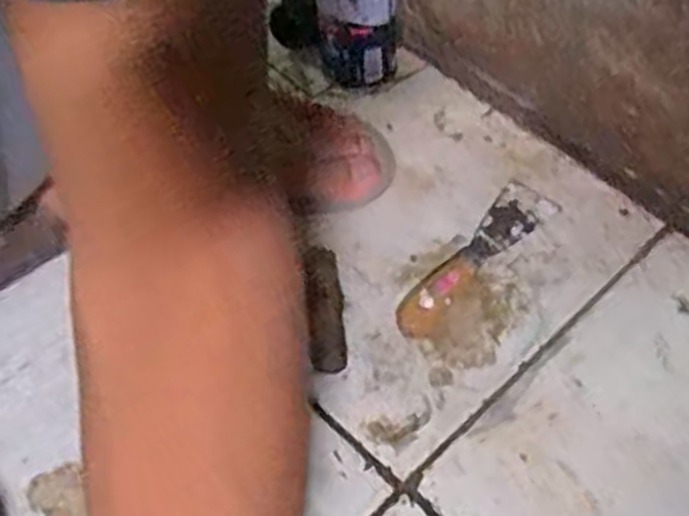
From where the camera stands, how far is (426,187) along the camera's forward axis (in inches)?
26.32

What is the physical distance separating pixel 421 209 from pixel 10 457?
1.063 ft

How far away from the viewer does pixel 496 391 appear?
0.56 meters

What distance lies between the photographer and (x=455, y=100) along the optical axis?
73.3cm

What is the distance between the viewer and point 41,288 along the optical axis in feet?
2.02

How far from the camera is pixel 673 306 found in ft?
1.93

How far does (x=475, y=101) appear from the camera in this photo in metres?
0.73

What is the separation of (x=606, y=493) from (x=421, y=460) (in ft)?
0.39

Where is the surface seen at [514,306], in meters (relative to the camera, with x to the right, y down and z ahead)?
(0.125, 0.035, 0.597)

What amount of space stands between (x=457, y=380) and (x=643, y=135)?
242 mm

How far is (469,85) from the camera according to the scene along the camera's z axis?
29.01 inches

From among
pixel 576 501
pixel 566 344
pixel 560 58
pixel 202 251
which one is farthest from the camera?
pixel 560 58

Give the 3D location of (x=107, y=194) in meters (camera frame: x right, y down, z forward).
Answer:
(-0.076, -0.021, 0.289)

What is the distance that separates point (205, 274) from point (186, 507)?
0.08m

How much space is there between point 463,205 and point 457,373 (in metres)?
0.15

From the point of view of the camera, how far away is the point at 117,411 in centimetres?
30.3

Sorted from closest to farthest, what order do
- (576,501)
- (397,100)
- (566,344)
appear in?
(576,501), (566,344), (397,100)

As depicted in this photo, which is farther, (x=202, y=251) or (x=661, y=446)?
(x=661, y=446)

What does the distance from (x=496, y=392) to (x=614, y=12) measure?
28.3cm

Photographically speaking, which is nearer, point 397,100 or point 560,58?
point 560,58

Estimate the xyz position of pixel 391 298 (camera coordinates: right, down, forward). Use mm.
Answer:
(35, 29, 597)

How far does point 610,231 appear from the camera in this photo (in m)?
0.64

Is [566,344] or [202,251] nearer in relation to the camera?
[202,251]
